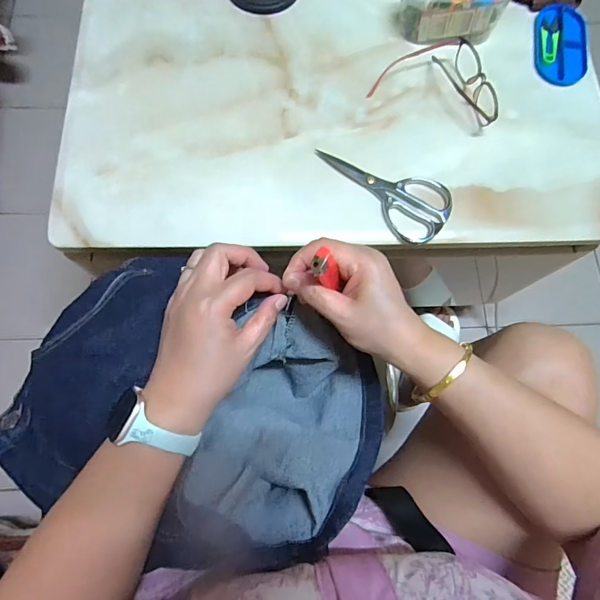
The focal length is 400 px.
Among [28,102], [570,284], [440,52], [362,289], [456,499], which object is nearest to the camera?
[362,289]

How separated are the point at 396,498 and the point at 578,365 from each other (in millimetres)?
217

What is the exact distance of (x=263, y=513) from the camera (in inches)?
13.08

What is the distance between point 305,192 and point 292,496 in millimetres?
347

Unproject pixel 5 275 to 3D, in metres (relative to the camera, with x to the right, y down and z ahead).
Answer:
(-0.698, -0.059, 0.944)

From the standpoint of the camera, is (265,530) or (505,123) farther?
(505,123)

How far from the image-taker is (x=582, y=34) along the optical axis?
0.58 metres

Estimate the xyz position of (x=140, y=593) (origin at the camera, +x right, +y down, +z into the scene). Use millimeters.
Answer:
(-142, 260, 352)

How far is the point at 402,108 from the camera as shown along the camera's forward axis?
21.46 inches

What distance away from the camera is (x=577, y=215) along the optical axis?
520 mm

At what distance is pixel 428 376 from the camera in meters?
0.33

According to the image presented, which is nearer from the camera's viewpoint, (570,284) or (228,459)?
(228,459)

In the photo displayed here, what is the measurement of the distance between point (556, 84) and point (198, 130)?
1.648 ft

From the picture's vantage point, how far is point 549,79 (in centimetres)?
56.4

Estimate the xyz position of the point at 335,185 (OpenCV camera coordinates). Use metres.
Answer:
(0.045, -0.145, 0.506)

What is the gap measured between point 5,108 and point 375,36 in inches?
38.93

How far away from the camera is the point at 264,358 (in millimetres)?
385

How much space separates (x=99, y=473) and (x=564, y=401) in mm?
395

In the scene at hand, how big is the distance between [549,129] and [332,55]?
31.4 cm

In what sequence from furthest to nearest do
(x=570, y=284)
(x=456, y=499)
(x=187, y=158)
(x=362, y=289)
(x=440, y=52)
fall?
(x=570, y=284) > (x=440, y=52) > (x=187, y=158) > (x=456, y=499) > (x=362, y=289)

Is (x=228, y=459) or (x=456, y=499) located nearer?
(x=228, y=459)

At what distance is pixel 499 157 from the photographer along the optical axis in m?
0.53

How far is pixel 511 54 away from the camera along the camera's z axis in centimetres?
57.9
